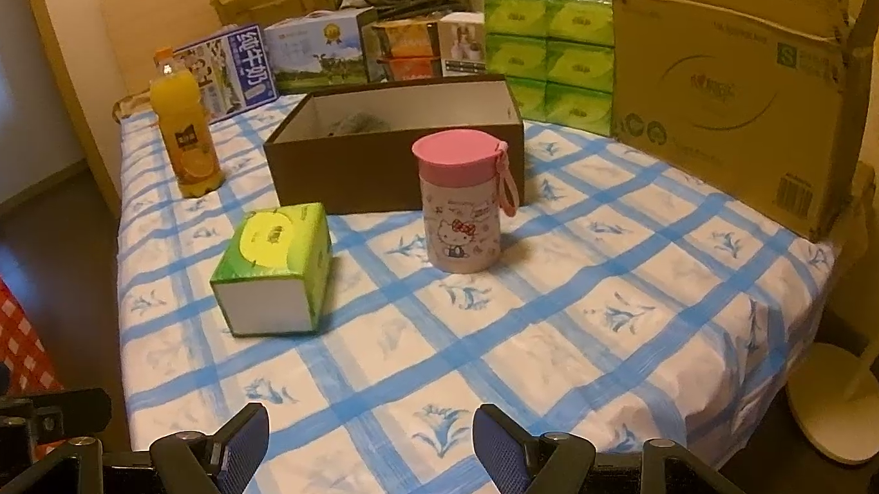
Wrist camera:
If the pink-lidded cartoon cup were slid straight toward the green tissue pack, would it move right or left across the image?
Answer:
Left.
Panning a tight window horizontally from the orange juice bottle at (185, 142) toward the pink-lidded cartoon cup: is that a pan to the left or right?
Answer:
Right.
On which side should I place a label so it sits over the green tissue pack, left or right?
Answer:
Left.
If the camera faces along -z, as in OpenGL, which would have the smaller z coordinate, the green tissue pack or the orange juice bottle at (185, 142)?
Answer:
The orange juice bottle.
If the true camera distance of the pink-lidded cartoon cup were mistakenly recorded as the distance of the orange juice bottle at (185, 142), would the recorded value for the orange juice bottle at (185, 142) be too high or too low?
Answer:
Too low.
